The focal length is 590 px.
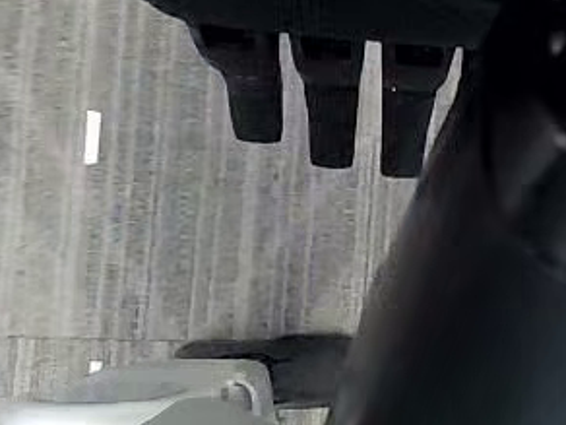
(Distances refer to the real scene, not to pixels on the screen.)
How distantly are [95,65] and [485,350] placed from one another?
570mm

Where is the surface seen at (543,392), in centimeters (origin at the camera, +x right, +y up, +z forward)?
(3.0, -2.1, 6.4)

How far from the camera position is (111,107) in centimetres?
58.5

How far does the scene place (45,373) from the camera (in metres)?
0.617

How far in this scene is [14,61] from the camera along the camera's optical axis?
581 millimetres

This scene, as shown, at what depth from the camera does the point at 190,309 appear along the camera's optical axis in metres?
0.610

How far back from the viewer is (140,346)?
2.012ft

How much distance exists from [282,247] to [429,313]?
53.9 cm

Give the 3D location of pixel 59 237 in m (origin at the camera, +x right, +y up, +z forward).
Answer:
(-0.197, -0.021, 0.603)

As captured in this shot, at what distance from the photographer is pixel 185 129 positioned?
59.5 centimetres

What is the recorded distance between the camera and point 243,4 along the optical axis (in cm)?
7.6

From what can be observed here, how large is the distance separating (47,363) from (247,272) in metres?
0.192

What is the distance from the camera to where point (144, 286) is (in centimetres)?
60.9

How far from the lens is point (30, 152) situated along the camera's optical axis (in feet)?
1.935

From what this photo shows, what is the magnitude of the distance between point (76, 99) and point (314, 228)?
245mm

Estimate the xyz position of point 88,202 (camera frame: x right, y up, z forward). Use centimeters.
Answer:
(-17.3, 1.1, 60.1)

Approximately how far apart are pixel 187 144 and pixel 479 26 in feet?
1.782
